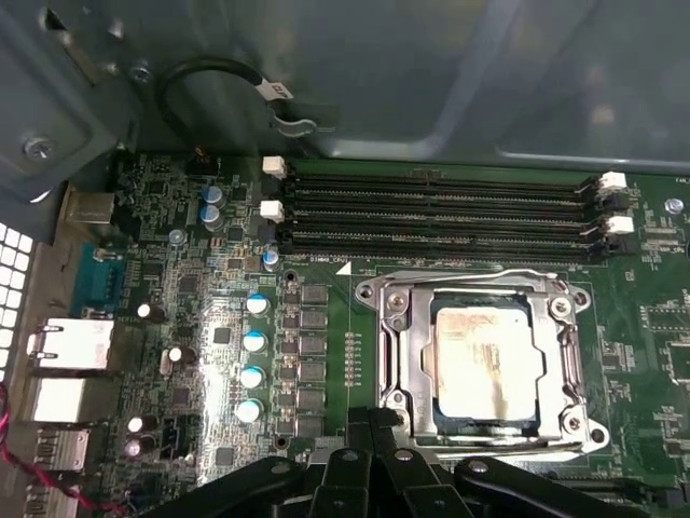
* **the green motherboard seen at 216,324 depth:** 17.7cm.
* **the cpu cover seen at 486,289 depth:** 18.0cm.
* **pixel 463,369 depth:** 16.9cm.
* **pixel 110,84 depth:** 13.6cm.
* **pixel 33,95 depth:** 11.0cm.
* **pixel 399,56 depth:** 14.4cm.
